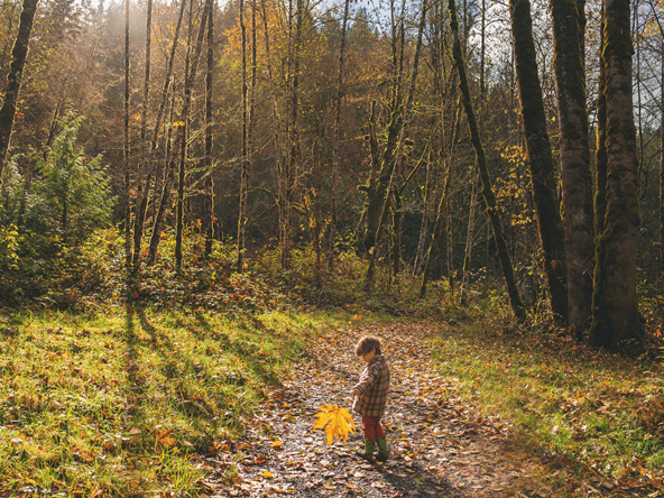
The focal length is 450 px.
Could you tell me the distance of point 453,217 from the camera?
25.7m

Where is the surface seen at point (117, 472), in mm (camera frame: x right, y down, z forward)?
(-2054, 2136, 4207)

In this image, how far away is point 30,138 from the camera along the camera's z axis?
2769 cm

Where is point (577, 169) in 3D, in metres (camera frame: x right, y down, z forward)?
(5.42, -1.75, 10.06)

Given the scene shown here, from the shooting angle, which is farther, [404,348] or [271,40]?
[271,40]

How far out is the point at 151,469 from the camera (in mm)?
4404

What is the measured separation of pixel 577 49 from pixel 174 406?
35.9 feet

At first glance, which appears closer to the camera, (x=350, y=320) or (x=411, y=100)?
(x=350, y=320)

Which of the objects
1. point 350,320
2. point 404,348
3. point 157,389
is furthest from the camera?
point 350,320

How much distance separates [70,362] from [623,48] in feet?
37.3

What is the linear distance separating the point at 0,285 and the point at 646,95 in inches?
915

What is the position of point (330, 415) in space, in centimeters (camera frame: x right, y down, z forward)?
(-2, 177, 473)

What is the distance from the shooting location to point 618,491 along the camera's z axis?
410cm

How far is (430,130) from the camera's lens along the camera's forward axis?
2301 centimetres

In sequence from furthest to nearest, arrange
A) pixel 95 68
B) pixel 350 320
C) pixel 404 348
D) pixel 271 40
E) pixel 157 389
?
1. pixel 95 68
2. pixel 271 40
3. pixel 350 320
4. pixel 404 348
5. pixel 157 389

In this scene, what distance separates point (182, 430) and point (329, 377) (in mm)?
4177

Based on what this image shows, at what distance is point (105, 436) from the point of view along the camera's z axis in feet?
15.7

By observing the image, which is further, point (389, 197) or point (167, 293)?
point (389, 197)

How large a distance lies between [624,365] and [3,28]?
30865 millimetres

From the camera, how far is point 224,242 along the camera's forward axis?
70.6 feet

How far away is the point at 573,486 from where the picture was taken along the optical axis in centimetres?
440

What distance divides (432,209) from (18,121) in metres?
23.1

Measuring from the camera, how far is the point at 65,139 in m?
15.4
